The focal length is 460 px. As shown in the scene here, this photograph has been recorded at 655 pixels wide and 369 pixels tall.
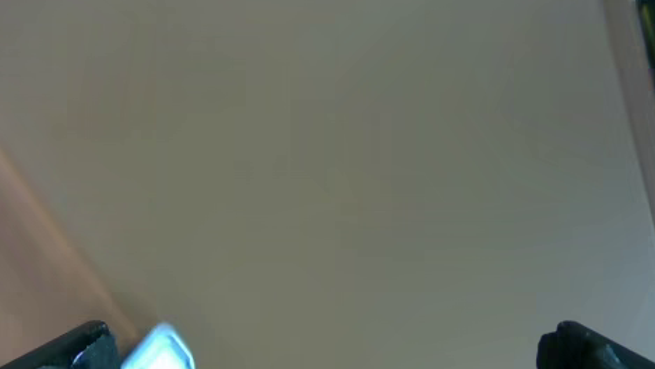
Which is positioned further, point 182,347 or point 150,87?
point 182,347

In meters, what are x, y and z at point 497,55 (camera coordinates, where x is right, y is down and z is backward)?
(0.197, -0.149, -0.519)

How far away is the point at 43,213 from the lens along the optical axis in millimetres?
642

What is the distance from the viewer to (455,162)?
1.858 ft

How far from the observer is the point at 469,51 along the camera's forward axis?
52.0 cm

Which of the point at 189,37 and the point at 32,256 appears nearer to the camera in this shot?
the point at 189,37

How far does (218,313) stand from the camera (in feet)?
2.24

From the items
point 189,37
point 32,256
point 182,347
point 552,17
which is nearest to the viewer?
point 552,17

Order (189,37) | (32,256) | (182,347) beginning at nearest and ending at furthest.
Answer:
(189,37), (32,256), (182,347)

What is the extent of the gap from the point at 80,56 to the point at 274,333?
0.46 metres

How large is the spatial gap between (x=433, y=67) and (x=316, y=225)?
252 millimetres

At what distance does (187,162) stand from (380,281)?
1.011 ft

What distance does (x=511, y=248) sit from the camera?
59.6cm

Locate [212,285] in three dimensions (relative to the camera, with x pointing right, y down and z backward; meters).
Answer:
(-0.167, 0.148, -0.666)

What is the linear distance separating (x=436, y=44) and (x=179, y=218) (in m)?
0.41

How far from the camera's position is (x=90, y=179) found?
0.62 meters

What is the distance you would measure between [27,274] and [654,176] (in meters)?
0.80

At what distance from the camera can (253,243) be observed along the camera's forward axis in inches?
24.98

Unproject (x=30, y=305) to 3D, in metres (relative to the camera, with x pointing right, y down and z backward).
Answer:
(-0.370, 0.151, -0.566)

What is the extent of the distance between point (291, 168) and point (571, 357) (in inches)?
20.18

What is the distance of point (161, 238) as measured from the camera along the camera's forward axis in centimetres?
64.6

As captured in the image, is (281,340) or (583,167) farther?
(281,340)

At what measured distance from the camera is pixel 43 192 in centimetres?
64.0
